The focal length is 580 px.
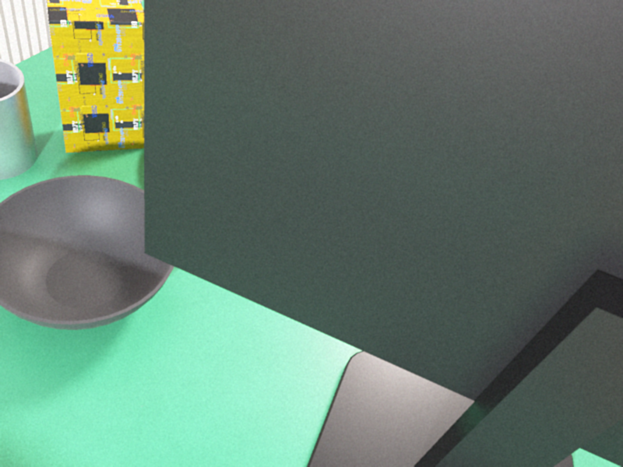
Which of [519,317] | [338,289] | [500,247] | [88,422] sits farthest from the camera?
[88,422]

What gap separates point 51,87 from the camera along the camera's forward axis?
716 millimetres

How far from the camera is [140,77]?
0.607 meters

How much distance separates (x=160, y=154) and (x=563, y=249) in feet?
0.754

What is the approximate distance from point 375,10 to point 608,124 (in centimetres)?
10.7

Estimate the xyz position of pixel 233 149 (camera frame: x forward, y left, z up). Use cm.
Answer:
(32.5, 4.4, 4.7)

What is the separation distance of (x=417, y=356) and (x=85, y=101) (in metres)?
0.435

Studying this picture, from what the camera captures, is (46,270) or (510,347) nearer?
(510,347)

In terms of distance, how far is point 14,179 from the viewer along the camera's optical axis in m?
0.610

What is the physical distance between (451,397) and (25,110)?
497 millimetres

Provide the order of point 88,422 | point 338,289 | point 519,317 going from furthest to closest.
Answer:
point 88,422 → point 338,289 → point 519,317

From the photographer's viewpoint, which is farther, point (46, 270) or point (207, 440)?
point (46, 270)

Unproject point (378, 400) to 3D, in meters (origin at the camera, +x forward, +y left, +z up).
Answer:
(0.520, -0.059, -0.149)

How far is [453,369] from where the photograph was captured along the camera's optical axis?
15.16 inches

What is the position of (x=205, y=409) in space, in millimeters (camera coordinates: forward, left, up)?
(491, 89, -148)

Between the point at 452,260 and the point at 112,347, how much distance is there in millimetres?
326

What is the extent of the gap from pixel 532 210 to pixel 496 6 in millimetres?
101

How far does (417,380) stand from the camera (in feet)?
1.775

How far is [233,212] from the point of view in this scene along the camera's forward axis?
0.359 metres

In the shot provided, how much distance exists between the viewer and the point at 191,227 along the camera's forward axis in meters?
0.384

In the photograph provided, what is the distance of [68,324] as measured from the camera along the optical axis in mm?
456

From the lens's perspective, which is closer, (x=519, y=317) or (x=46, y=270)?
(x=519, y=317)

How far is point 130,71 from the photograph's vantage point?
1.961 feet
